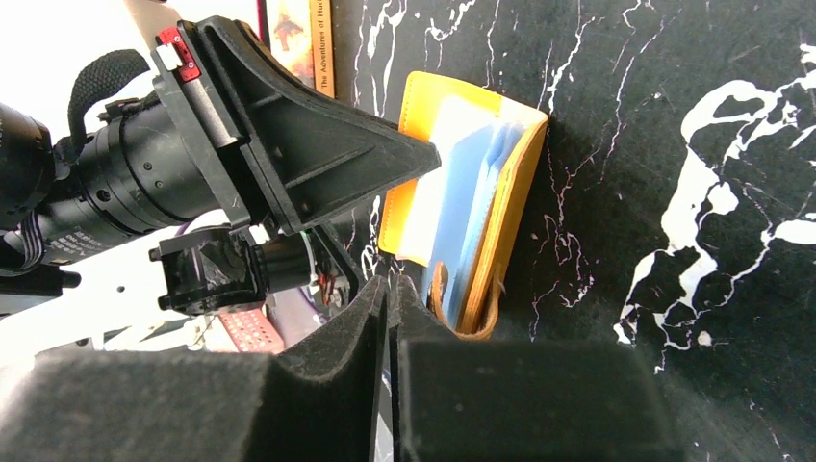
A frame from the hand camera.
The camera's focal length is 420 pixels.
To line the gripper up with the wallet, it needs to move 0.029 metres to the right.
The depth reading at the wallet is 0.141 metres.
